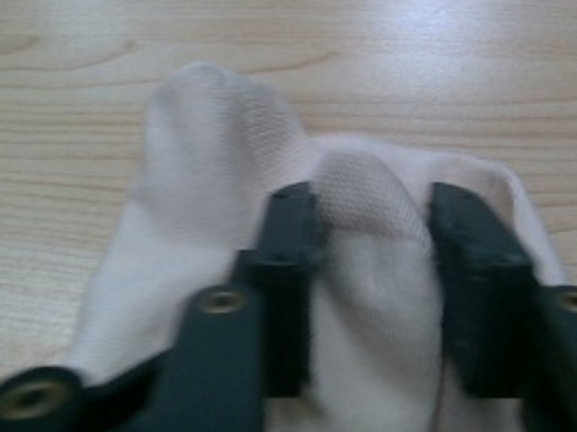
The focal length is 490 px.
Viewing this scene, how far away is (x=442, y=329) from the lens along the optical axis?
8.0cm

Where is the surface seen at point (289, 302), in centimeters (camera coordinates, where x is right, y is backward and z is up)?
(0.0, -7.1, -1.2)

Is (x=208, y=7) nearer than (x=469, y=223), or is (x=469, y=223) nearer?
(x=469, y=223)

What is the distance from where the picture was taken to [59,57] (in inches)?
6.34

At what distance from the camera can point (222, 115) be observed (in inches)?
4.03

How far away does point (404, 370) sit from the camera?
0.078 m

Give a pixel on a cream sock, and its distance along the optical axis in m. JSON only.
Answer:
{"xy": [228, 156], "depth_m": 0.101}

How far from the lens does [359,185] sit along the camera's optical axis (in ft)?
0.302

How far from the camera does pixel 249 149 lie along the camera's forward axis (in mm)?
103

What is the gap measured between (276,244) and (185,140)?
39 millimetres

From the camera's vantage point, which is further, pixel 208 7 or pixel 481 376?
pixel 208 7

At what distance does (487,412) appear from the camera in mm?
74

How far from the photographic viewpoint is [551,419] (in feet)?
0.198

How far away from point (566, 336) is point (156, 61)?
139 mm

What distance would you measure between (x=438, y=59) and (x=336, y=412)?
0.110m

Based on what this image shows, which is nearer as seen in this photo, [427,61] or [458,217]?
[458,217]

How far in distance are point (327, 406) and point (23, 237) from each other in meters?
0.090

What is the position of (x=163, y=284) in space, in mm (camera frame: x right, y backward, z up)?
(-22, -90, -12)
